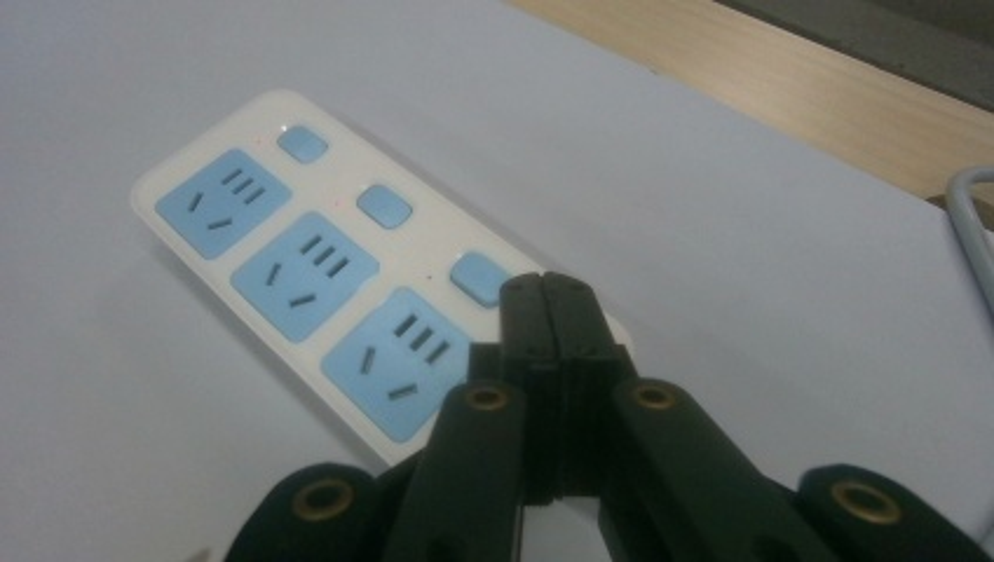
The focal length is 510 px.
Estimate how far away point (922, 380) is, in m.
0.168
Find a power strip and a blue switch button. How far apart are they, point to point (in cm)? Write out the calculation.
Power strip: pixel (352, 265), depth ≈ 15.5 cm
Blue switch button: pixel (477, 275), depth ≈ 15.2 cm
Offset across the image ≈ 3.8 cm
Depth offset = 15.5 - 15.2 = 0.3 cm
Straight-line distance = √(offset across the image² + depth offset²) = √(3.8² + 0.3²) = 3.8 cm
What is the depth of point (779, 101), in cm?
25.2
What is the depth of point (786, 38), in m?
0.275
